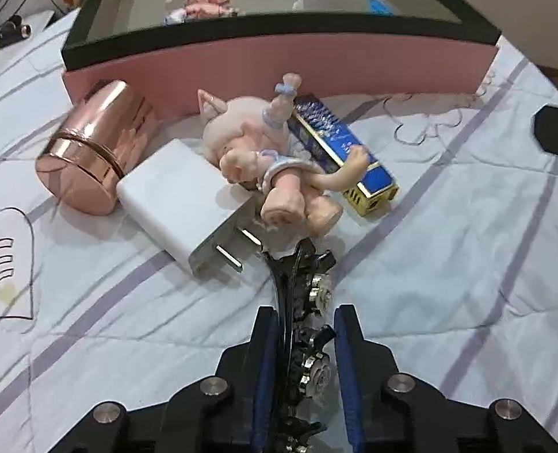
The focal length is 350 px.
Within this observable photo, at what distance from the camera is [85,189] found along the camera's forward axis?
0.143 meters

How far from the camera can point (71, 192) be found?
5.77 inches

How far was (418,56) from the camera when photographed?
0.199 metres

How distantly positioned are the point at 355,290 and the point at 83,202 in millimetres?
133

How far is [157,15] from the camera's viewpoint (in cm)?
25.9

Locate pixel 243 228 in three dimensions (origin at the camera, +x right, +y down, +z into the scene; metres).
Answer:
(-0.015, 0.001, 0.153)

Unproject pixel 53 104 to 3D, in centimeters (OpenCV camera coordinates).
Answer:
(-15.6, -8.3, 19.7)

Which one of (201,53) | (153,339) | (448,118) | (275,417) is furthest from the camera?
(448,118)

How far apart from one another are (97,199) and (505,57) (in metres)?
0.379

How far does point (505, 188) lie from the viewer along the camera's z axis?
0.605 feet

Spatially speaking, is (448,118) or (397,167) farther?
(448,118)

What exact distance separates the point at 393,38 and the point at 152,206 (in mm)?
165

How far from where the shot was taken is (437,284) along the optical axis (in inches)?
5.92

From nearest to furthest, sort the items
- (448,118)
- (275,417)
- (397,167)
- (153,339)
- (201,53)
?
(275,417) < (153,339) < (201,53) < (397,167) < (448,118)

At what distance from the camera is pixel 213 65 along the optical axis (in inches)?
6.88

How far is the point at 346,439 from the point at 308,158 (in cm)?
13.6

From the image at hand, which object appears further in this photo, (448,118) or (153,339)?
(448,118)

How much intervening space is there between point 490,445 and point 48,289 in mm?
172

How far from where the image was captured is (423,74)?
0.213 m

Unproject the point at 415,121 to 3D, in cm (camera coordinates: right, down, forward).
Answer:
(8.7, -6.8, 20.9)

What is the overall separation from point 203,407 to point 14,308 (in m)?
0.121

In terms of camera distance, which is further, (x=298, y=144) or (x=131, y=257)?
(x=298, y=144)

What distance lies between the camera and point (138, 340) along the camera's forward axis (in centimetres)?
13.0
